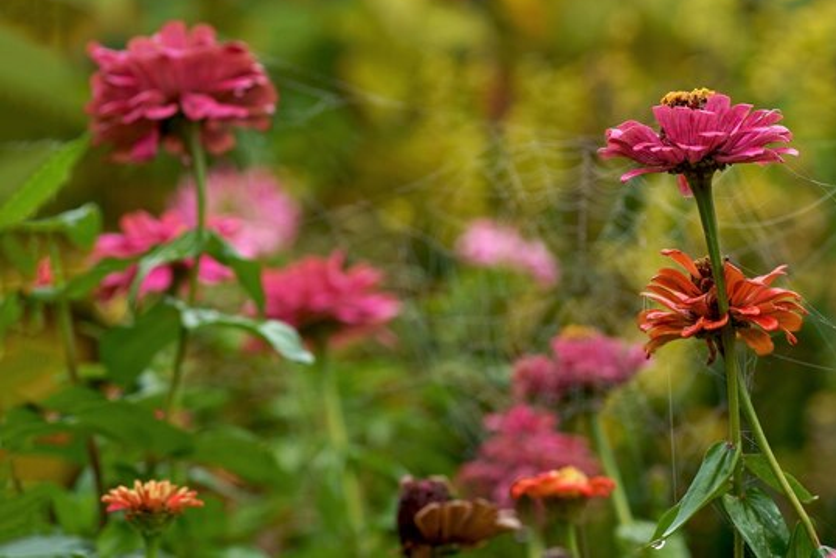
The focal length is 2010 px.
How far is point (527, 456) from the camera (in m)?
0.94
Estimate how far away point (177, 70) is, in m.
0.78
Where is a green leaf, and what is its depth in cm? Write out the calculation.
Position in the image: (118, 421)
Endpoints: (47, 400), (190, 446)
Span in the image = √((190 − 47)² + (446 − 400)²) = 150 px
True span ≈ 5.8 cm
Depth = focal length × true span / span in the image = 2010 × 5.8 / 150 = 77.7 cm
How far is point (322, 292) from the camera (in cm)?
99.8
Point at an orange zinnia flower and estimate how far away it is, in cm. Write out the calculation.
Position in the image: (704, 306)
Endpoints: (642, 294), (805, 313)
Span in the image = √((805 − 642)² + (313 − 294)²) = 164 px
True span ≈ 5.0 cm
Depth = focal length × true span / span in the image = 2010 × 5.0 / 164 = 61.3 cm
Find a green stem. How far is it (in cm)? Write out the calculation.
Position in the image: (195, 269)
Endpoints: (167, 418), (201, 126)
Span in the image = √((201 − 167)² + (418 − 126)²) = 294 px
True span ≈ 11.7 cm
Depth = focal length × true span / span in the image = 2010 × 11.7 / 294 = 80.0 cm
